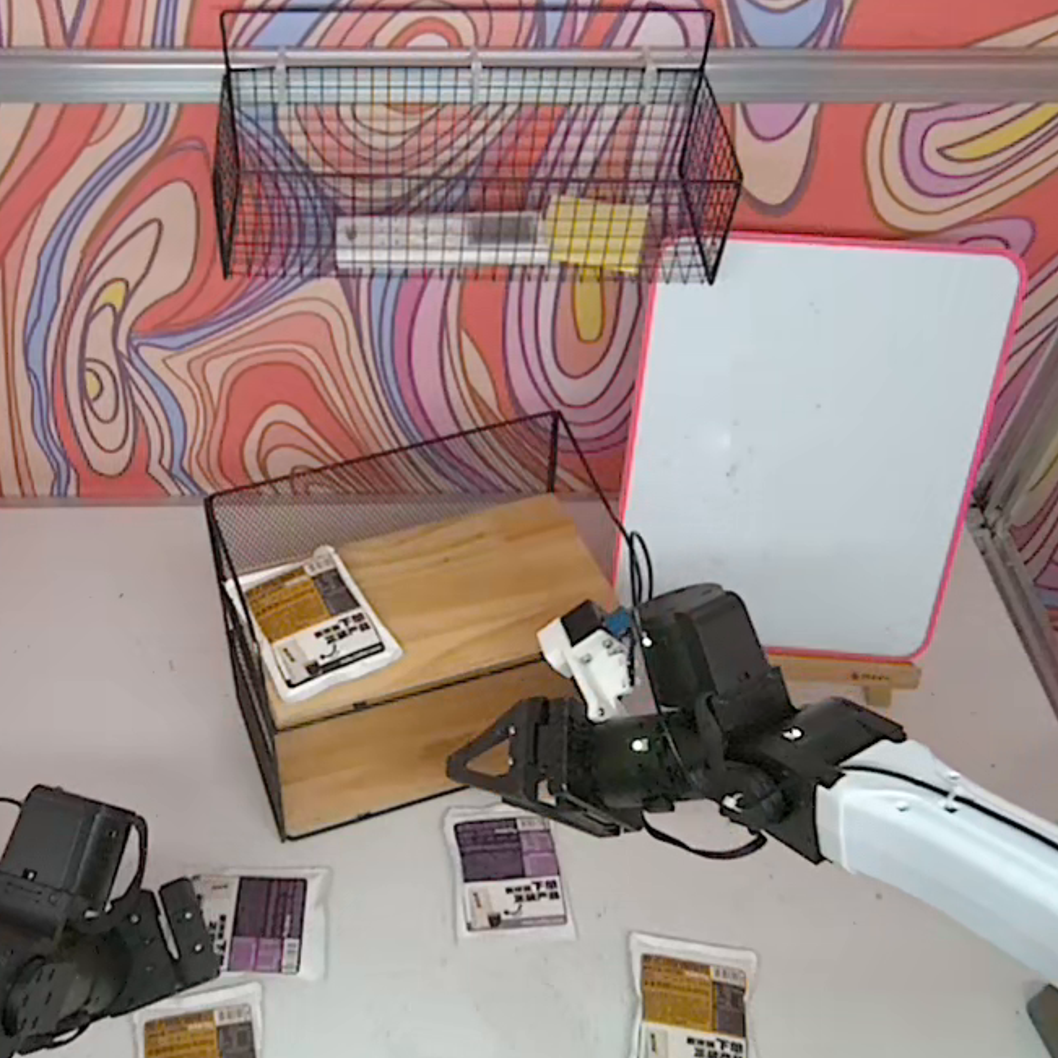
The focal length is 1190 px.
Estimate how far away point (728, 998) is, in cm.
88.4
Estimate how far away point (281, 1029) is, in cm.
88.3
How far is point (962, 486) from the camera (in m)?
0.970
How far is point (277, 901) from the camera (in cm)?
93.5
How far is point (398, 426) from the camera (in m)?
1.199
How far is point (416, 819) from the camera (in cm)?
99.6
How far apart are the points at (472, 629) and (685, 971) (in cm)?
30.2
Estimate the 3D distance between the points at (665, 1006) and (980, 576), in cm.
59.1
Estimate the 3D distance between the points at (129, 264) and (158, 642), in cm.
35.7
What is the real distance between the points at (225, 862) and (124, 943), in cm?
24.1
